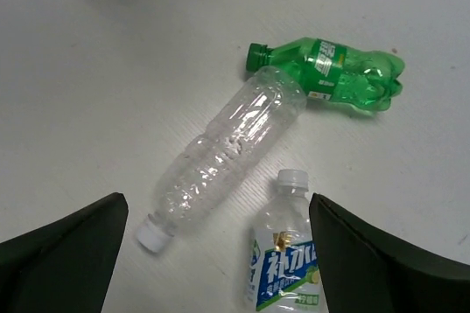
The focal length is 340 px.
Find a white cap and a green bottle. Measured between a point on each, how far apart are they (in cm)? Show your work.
White cap: at (289, 177), depth ≈ 32.7 cm
Green bottle: at (333, 72), depth ≈ 33.8 cm
Difference across the image ≈ 11.3 cm
Depth difference = 33.8 − 32.7 = 1.1 cm
Distance = √(difference across the image² + depth difference²) = √(11.3² + 1.1²) = 11.4 cm
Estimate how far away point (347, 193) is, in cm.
37.3
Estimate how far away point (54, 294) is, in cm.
9.0
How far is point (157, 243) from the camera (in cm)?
31.6
